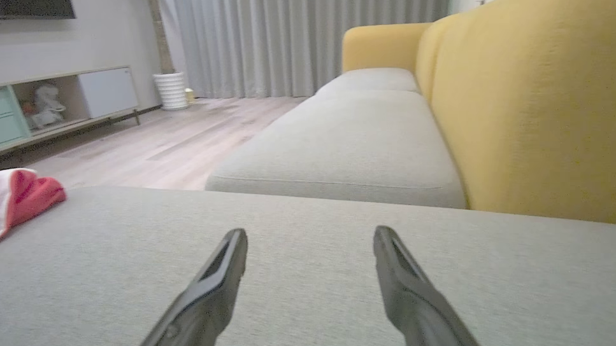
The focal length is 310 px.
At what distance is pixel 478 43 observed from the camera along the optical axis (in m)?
0.749

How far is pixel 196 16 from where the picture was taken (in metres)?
3.905

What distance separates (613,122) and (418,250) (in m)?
0.347

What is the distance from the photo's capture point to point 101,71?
245.5 cm

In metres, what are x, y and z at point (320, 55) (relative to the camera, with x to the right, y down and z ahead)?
(0.137, -1.330, 3.746)

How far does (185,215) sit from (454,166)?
562mm

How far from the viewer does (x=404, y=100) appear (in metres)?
1.280

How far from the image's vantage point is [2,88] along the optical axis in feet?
5.963

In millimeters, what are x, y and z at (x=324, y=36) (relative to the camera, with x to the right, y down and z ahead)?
(183, -1498, 3666)

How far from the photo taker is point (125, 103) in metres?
2.672

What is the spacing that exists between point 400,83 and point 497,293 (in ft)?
5.794

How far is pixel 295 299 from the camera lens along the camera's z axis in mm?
261

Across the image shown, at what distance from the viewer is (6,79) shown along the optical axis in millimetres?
2147

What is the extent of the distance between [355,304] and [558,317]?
161mm

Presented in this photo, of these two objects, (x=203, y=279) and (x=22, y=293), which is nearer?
(x=203, y=279)

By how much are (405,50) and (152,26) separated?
2.595 m

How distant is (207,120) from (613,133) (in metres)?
2.819

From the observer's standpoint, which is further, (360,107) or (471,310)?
(360,107)

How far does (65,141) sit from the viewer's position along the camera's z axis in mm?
2464

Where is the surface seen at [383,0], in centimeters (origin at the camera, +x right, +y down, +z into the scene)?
(76.7, -175.6, 341.4)

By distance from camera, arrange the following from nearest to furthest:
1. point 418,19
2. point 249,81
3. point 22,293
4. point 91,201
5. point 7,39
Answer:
1. point 22,293
2. point 91,201
3. point 7,39
4. point 418,19
5. point 249,81

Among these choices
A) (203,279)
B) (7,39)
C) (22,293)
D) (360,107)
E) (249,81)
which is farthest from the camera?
(249,81)

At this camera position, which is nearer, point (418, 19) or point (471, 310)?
point (471, 310)
